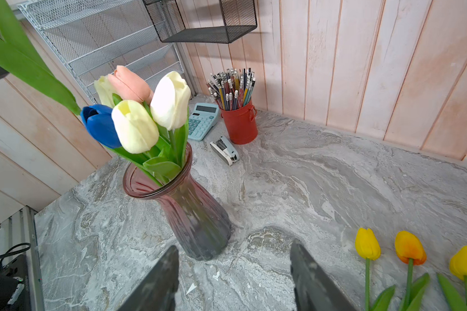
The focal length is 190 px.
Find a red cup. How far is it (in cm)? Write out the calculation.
Pixel: (239, 124)
Endpoints: (226, 128), (255, 120)
Apparent size = sqrt((255 - 226)^2 + (128 - 120)^2) = 30 px
Physical size: about 8.5 cm
Distance = focal length * physical size / apparent size = 190 * 8.5 / 30 = 53.8 cm
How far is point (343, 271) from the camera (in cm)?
30.3
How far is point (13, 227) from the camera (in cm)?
57.7
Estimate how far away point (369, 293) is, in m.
0.28
